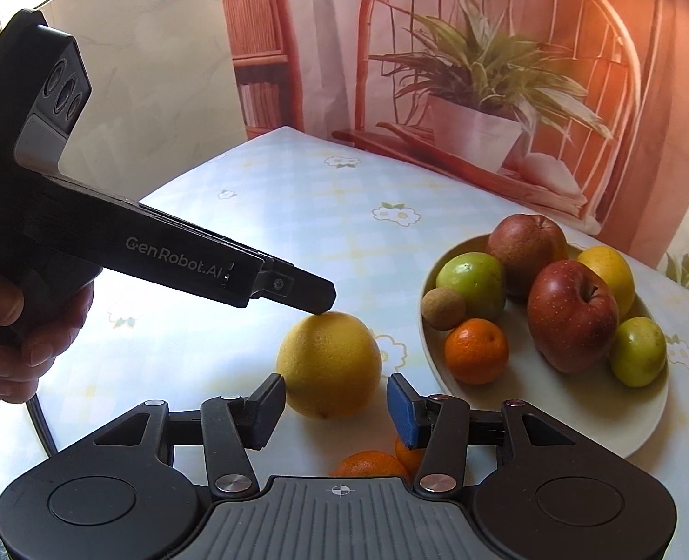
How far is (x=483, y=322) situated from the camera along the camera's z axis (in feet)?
0.617

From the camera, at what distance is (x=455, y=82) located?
15.83 inches

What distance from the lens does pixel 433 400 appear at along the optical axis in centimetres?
9.6

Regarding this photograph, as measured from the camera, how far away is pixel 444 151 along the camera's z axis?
48.3cm

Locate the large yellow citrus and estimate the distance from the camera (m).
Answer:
(330,363), 0.140 m

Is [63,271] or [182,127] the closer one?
[63,271]

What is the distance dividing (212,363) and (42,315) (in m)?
0.125

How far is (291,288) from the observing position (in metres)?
0.154

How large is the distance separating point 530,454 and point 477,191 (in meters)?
0.360

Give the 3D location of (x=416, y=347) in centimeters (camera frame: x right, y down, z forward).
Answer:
(4.7, 4.4, 22.2)

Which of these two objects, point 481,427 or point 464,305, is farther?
point 464,305

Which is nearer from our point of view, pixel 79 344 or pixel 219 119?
pixel 79 344

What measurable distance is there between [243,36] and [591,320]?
0.719m

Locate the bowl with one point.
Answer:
(645, 421)

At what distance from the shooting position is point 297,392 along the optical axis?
141 millimetres

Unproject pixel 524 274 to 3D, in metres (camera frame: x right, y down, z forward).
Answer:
(0.121, -0.005, 0.214)

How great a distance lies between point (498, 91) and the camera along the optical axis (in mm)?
371

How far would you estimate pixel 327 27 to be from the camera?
1.490 feet

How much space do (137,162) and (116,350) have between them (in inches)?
33.48
